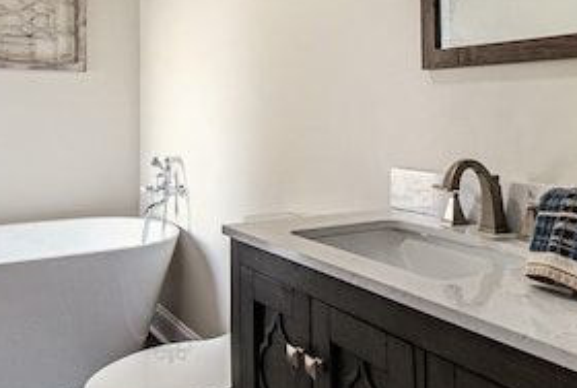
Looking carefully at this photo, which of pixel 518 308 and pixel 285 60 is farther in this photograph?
pixel 285 60

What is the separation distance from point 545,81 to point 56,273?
2.06 meters

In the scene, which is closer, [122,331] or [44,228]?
[122,331]

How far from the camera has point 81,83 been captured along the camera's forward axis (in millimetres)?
3547

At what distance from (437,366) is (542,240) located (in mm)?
266

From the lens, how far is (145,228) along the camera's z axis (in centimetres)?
334

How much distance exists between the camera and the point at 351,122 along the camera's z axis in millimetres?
1942

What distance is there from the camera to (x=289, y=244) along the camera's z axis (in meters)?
1.33

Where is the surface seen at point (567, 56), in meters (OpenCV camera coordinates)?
(0.59, -0.29, 1.24)

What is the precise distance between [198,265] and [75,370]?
25.4 inches

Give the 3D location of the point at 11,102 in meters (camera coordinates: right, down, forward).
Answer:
(-1.45, -0.50, 3.38)

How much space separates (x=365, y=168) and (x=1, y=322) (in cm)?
159

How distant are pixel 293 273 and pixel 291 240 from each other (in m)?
0.09

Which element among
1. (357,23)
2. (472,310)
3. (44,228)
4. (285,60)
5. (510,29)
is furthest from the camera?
(44,228)

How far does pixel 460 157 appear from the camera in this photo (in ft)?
5.08

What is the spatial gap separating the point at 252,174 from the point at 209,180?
42 cm

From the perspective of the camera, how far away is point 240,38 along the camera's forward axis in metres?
2.53

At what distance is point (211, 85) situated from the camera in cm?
282

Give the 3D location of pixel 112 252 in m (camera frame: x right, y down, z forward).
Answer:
(-0.73, 0.23, 2.76)

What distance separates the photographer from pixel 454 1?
1.50 m

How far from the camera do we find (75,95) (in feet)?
11.6

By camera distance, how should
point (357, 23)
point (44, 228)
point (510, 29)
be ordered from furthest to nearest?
point (44, 228)
point (357, 23)
point (510, 29)
